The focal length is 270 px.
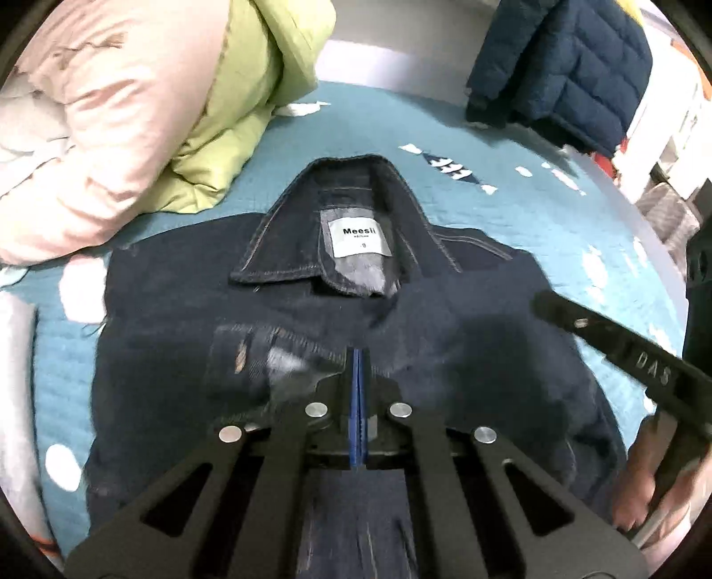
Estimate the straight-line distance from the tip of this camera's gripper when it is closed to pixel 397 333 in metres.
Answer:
0.060

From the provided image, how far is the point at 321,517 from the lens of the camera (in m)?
0.117

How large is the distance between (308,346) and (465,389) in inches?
4.45

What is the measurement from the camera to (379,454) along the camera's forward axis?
2.56 inches

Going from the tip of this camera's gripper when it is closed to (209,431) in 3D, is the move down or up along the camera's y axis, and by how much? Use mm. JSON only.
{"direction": "down", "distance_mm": 49}

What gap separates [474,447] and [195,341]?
168 mm

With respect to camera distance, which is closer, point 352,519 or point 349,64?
point 352,519

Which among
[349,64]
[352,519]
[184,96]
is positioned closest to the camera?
[352,519]

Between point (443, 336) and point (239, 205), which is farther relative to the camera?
point (239, 205)

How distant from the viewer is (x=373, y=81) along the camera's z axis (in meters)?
0.612

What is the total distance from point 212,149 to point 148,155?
9.5 centimetres

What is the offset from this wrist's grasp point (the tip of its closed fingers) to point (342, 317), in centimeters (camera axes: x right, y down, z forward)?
(-0.9, -1.5, 5.9)

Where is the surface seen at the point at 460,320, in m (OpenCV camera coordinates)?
(0.081, 0.024, 0.201)

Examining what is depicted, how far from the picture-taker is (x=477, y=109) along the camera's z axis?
48.6 cm

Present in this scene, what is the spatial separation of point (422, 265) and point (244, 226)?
0.523ft

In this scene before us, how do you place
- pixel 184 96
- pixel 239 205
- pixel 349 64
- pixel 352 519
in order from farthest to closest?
1. pixel 349 64
2. pixel 239 205
3. pixel 184 96
4. pixel 352 519

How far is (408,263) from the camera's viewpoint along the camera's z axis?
0.725 feet

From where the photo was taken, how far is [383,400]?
0.086 m

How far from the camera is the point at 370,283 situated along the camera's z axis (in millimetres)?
211

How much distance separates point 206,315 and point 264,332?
0.045 meters

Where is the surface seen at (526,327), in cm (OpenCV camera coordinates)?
(15.3, 3.5, 21.0)

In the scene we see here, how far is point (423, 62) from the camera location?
56.4 centimetres

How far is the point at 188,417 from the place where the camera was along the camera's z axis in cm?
12.8

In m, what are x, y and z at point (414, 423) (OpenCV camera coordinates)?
(0.017, 0.039, 0.071)

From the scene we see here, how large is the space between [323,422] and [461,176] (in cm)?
42.1

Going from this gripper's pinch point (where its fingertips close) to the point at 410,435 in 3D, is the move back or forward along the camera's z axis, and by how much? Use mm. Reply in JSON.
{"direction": "back", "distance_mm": 62}

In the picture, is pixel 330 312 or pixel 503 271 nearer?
pixel 330 312
